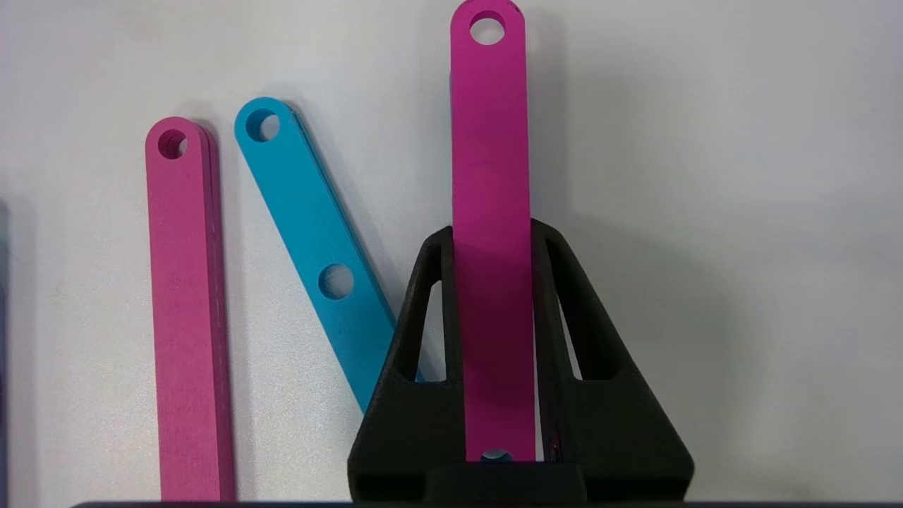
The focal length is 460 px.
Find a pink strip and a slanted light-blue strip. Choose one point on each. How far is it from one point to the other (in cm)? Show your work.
Pink strip: at (489, 140), depth ~ 12.0 cm
Slanted light-blue strip: at (310, 240), depth ~ 13.1 cm
Offset across the image ~ 5.6 cm
Depth offset = 13.1 - 12.0 = 1.1 cm
Straight-line distance = sqrt(offset across the image**2 + depth offset**2) = sqrt(5.6**2 + 1.1**2) = 5.7 cm
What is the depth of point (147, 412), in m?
0.138
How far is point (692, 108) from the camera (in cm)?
13.2
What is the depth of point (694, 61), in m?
0.133
